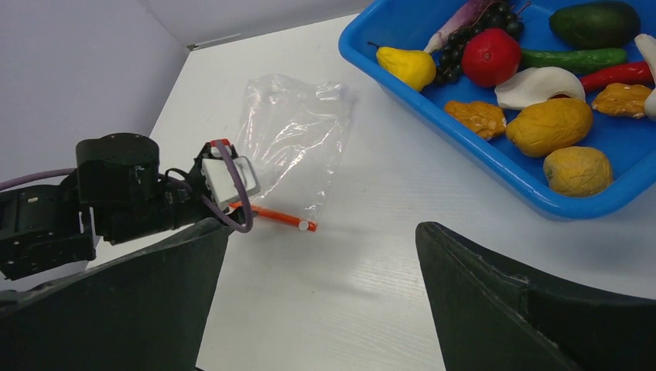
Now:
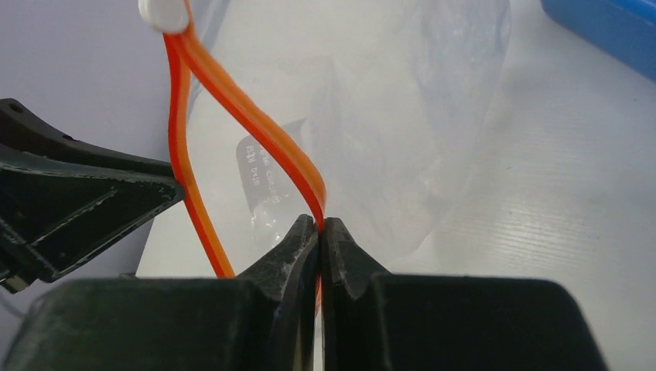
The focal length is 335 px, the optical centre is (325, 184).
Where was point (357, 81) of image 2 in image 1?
[272, 134]
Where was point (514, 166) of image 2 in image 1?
[367, 189]
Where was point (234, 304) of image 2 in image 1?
on the gripper
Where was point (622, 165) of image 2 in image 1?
[424, 185]
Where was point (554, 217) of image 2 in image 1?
[388, 220]
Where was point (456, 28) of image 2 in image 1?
[338, 100]
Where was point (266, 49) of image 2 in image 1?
[206, 109]
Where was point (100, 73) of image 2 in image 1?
[60, 122]
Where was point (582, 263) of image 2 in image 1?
[402, 247]
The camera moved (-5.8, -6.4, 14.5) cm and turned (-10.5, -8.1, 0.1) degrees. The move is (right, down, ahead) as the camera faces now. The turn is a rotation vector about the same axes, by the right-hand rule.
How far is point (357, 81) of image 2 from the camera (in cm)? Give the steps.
In image 1: (272, 134)
Lens distortion: small
Corrected for the turn = (272, 134) rotated by (10.5, 8.1, -0.1) degrees = (318, 70)
Shift in x = 318 − 357 = -39 px
Pixels from centre = 318 − 325 = -7 px
Depth = (focal length × move right − pixels from centre × move ahead) ÷ shift = (335 × (-5.8) − (-7) × 14.5) ÷ (-39) = (-1943 − (-101.5)) ÷ (-39) = -1841.5 ÷ (-39) = 47.2 cm
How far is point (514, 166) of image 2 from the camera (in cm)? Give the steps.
In image 1: (367, 189)
Lens distortion: small
Corrected for the turn = (367, 189) rotated by (10.5, 8.1, -0.1) degrees = (417, 126)
Shift in x = 417 − 514 = -97 px
Pixels from centre = 417 − 325 = 92 px
Depth = (focal length × move right − pixels from centre × move ahead) ÷ shift = (335 × (-5.8) − 92 × 14.5) ÷ (-97) = (-1943 − 1334) ÷ (-97) = -3277 ÷ (-97) = 33.8 cm
